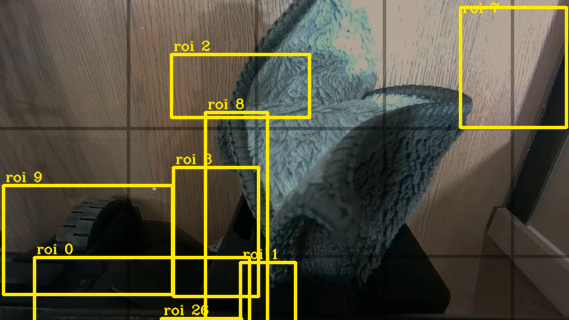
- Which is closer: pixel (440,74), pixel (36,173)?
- Pixel (440,74).
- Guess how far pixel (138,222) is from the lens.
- 22.4 inches.
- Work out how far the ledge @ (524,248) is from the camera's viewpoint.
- 21.7 inches.
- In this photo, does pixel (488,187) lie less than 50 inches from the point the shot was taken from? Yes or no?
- Yes.
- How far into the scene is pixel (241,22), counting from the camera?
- 16.7 inches.
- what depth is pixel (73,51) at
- 17.7 inches.
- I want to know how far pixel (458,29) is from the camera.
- 17.4 inches.
